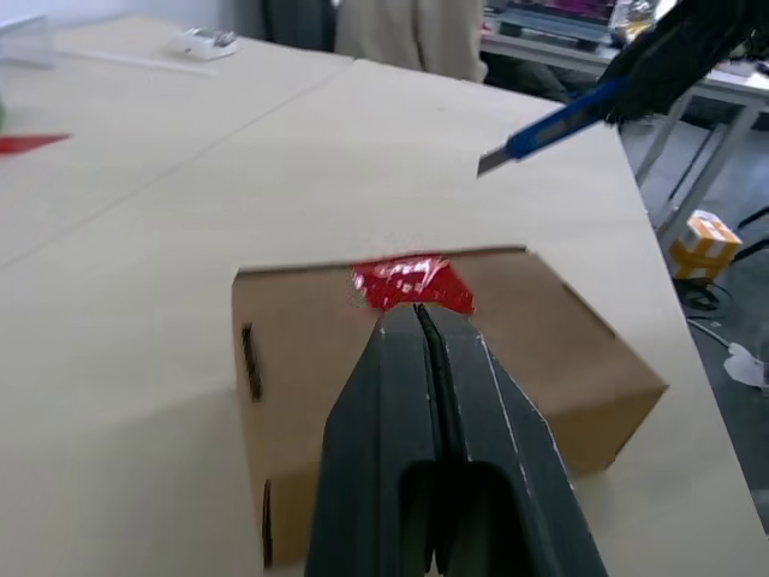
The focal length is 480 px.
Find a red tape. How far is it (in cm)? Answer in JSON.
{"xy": [409, 283], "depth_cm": 19.1}
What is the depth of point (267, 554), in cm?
14.5
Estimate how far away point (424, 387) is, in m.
0.07
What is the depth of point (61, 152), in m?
0.36
